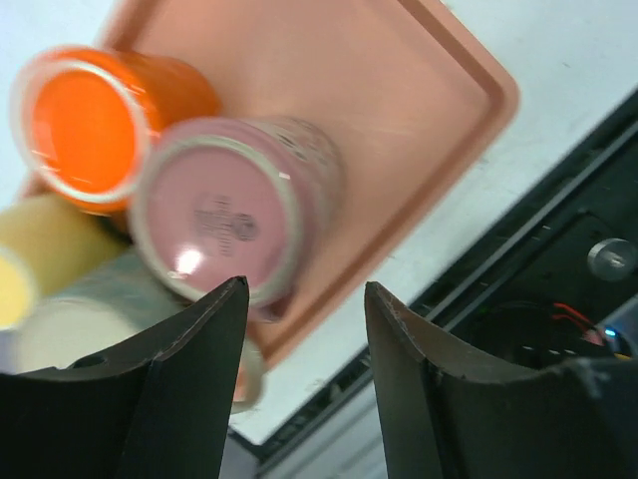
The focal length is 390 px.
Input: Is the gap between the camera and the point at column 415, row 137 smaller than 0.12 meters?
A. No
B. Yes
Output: A.
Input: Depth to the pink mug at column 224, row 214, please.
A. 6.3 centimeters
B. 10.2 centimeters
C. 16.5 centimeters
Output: C.
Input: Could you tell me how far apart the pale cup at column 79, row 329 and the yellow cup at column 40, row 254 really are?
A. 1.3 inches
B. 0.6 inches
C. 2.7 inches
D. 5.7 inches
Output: C.
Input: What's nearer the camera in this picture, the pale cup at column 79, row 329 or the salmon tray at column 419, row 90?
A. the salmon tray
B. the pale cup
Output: B.
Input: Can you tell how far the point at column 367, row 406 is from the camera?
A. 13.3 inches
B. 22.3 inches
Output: A.
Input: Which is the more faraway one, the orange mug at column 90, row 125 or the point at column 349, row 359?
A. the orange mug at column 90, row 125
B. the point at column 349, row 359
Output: B.
